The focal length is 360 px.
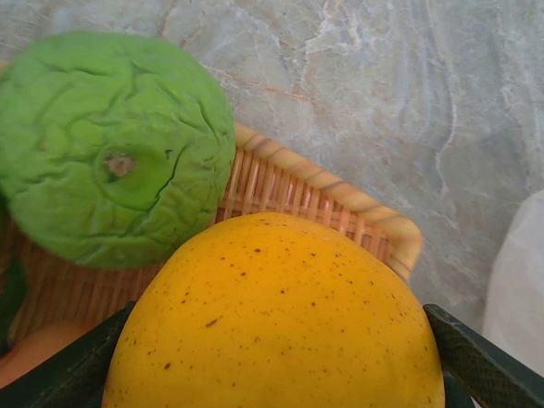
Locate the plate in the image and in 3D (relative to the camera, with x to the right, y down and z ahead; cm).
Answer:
(309, 196), at (1.5, -0.3, 14.7)

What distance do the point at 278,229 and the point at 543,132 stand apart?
0.24 meters

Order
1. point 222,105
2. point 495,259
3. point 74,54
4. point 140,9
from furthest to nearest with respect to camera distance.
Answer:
point 495,259, point 140,9, point 222,105, point 74,54

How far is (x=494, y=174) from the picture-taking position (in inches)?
8.68

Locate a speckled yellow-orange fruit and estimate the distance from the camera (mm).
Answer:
(273, 330), 67 mm

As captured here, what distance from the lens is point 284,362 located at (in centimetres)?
6.5

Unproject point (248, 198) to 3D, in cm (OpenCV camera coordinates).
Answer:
(-1.0, -0.2, 14.9)

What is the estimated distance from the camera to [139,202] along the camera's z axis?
8.8 cm

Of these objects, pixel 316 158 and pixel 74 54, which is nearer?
pixel 74 54

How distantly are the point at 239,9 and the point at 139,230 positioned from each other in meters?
0.15

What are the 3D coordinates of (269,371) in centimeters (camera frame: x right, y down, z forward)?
(0.0, 2.9, 6.4)

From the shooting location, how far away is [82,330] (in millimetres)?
124

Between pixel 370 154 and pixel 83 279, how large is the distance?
14.9cm

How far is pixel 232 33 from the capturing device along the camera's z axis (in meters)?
0.19

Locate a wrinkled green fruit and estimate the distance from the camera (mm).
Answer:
[111, 148], 84 mm

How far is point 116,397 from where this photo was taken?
6.8 centimetres

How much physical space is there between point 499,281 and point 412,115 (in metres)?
0.11

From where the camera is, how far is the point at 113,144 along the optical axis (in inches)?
3.32

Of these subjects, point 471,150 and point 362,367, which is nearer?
point 362,367

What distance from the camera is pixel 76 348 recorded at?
71mm
